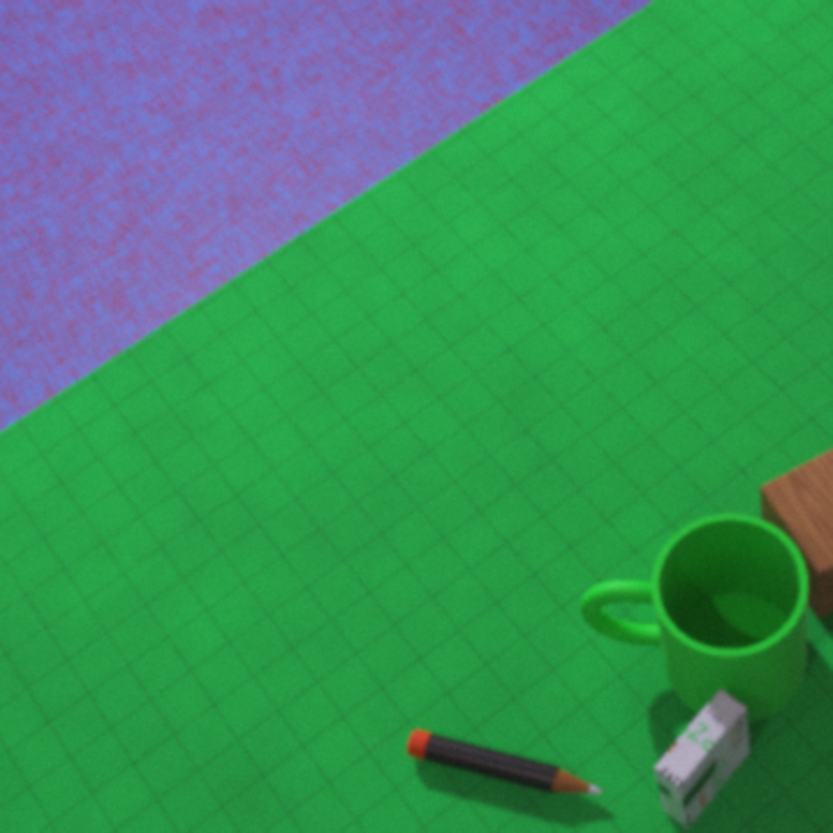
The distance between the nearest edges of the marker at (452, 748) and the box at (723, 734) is 3.0 cm.
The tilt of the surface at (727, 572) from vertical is 0 degrees.
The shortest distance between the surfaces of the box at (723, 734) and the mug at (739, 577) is 0.6 cm.
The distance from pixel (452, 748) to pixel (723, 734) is 14.0 cm.
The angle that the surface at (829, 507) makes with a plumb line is 90 degrees.
